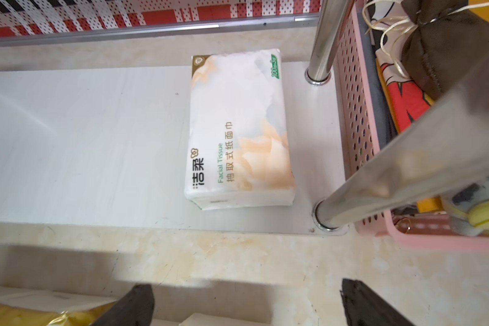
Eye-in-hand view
- Which sideways direction should the gripper take to stay clear of the brown cloth pouch?
- Left.
- Advancing 11 cm: do the gripper fingertips stop short of the brown cloth pouch?
- Yes.
- On the image's horizontal axis, does the white tissue pack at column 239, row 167 fall left or right of the brown cloth pouch?
- Left.
- To get the white tissue pack onto the brown cloth pouch, is the required image direction down or up?
- Up.
